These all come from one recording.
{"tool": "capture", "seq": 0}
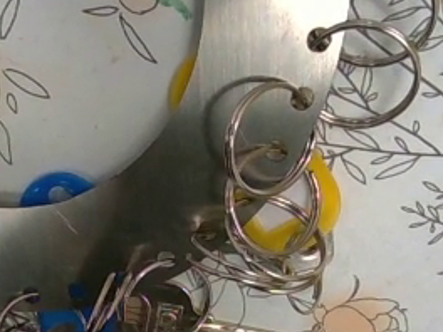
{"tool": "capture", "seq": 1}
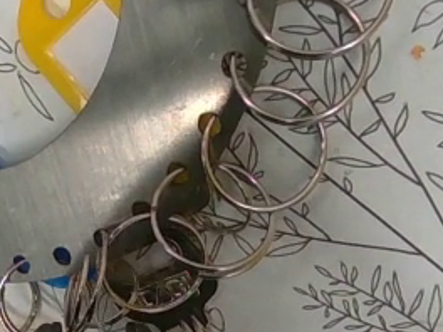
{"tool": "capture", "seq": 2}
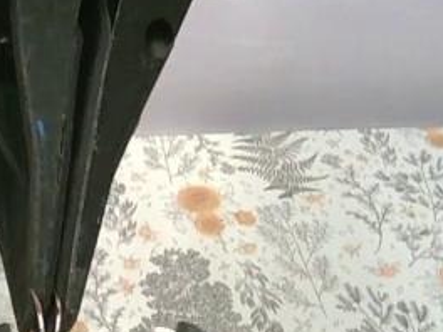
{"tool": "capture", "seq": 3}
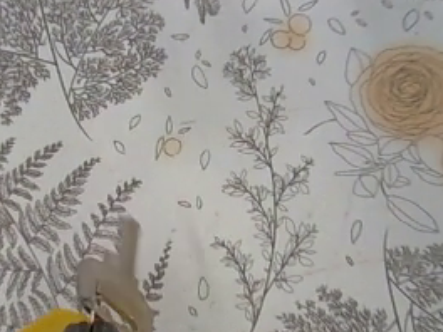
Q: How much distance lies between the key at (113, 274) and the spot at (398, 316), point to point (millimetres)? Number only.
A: 103
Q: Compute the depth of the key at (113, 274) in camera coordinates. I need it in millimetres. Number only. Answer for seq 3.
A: 248
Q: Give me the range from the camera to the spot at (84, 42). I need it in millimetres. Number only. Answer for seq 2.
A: 172
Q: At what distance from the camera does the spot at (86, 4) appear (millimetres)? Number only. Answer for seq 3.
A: 294
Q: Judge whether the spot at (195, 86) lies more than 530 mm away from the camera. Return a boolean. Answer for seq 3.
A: False
